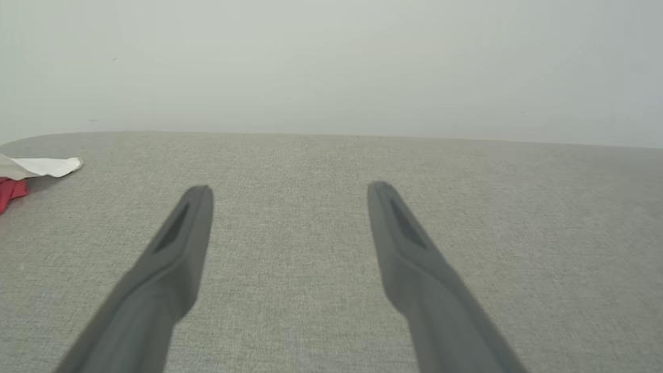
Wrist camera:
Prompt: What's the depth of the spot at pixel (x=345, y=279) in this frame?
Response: I'd estimate 0.273 meters.

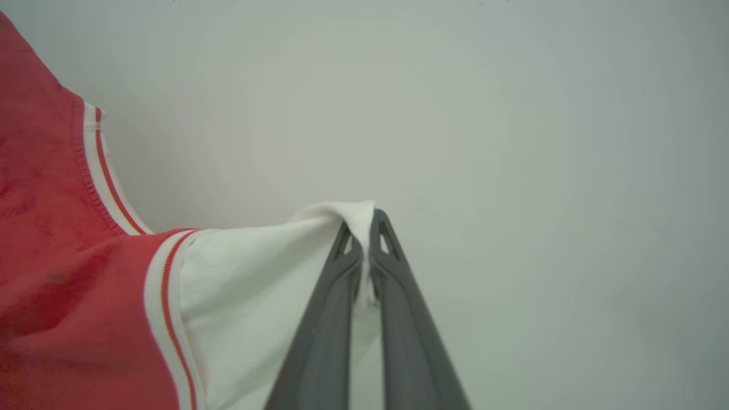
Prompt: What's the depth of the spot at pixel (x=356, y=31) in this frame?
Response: I'd estimate 0.269 meters.

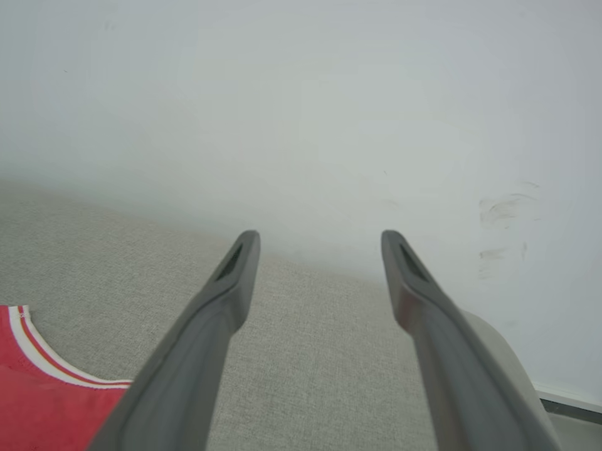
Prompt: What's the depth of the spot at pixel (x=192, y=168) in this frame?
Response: I'd estimate 0.599 meters.

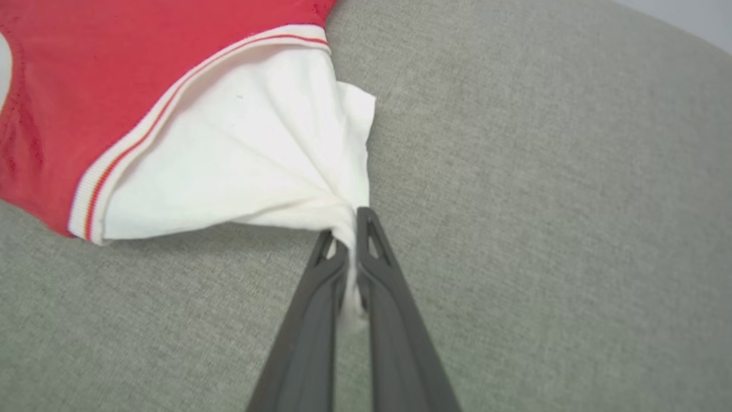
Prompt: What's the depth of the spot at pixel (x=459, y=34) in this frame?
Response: I'd estimate 0.214 meters.

